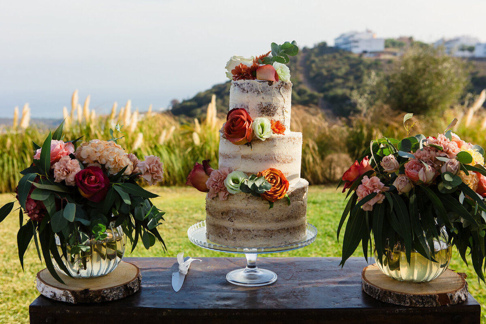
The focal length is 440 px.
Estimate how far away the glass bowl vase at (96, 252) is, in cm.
243.0
